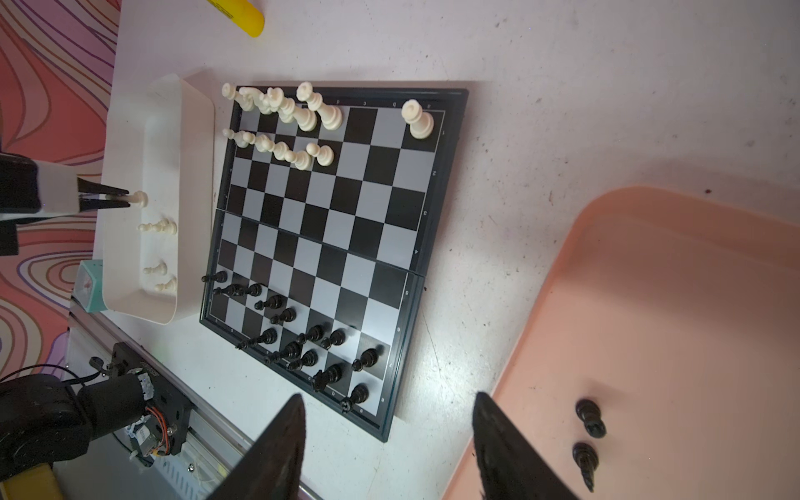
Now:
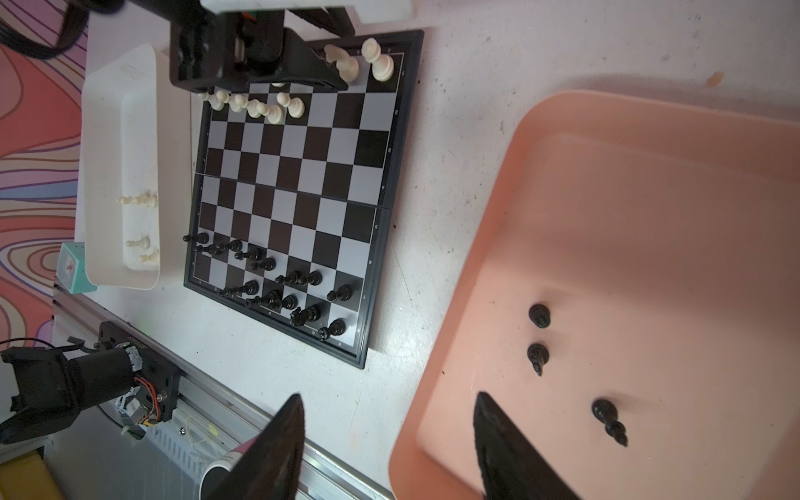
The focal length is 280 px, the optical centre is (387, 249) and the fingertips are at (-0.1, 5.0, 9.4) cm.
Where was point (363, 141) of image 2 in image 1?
[396, 200]
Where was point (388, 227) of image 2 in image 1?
[419, 294]
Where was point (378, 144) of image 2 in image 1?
[412, 205]
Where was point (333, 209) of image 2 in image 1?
[360, 267]
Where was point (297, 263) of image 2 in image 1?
[319, 317]
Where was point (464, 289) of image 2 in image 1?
[502, 368]
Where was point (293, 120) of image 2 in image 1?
[321, 168]
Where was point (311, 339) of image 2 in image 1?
[330, 400]
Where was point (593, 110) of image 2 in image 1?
[669, 205]
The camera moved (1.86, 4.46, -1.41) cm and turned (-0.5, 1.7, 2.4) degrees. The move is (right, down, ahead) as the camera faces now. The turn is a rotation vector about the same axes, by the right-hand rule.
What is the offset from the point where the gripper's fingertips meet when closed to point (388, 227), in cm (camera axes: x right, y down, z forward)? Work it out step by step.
Same point in image 1: (419, 294)
Lens distortion: small
Corrected for the turn = (419, 294) rotated by (0.5, -1.7, -2.4) degrees = (412, 290)
Parallax in y = 290 − 227 = 63 px
Pixels from centre = 290 − 249 = 41 px
Depth = (focal length × move down − pixels from centre × move ahead) ÷ parallax = (280 × 4.46 − 41 × (-1.41)) ÷ 63 = (1248.8 − (-57.81)) ÷ 63 = 1306.61 ÷ 63 = 20.7 cm
Right of the camera ≈ 0.0 cm
Down from the camera ≈ -1.5 cm
Offset = (right, down, depth) − fingertips = (0.0, -1.5, 20.7) − (-0.1, 5.0, 9.4) = (0.1, -6.5, 11.3) cm
Would closing now pinch that exact spot? no
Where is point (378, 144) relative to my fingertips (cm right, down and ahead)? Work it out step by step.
Same point in image 1: (412, 205)
Lens distortion: small, but non-square pixels can throw off triangulation
Depth ≈ 22.1 cm
Right of the camera ≈ -0.7 cm
Down from the camera ≈ -7.8 cm
Offset = (right, down, depth) − fingertips = (-0.7, -7.8, 22.1) − (-0.1, 5.0, 9.4) = (-0.6, -12.8, 12.7) cm
Would closing now pinch that exact spot? no
